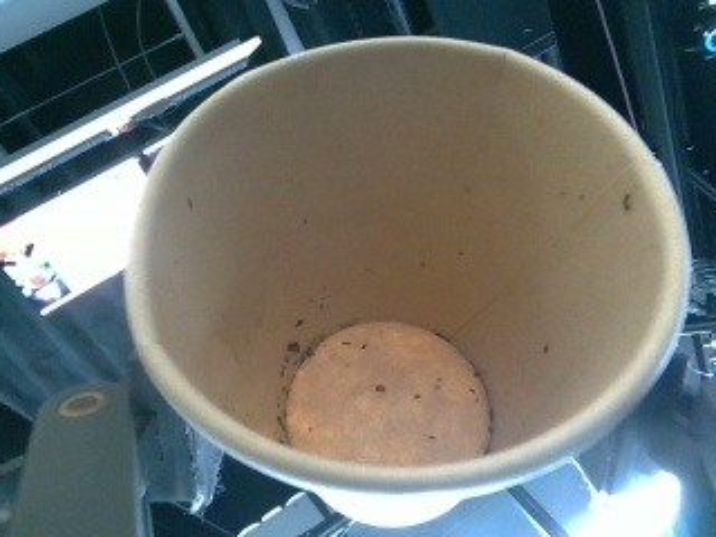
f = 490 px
### What's the depth of the spot at column 27, row 372 in this frame?
A: 1356 millimeters B: 2254 millimeters
B: 2254 millimeters

### What's the depth of the cup at column 392, row 249 in this frame?
A: 94 millimeters B: 156 millimeters
A: 94 millimeters

### What's the depth of the spot at column 526, row 130 in this frame?
A: 71 millimeters B: 110 millimeters
A: 71 millimeters

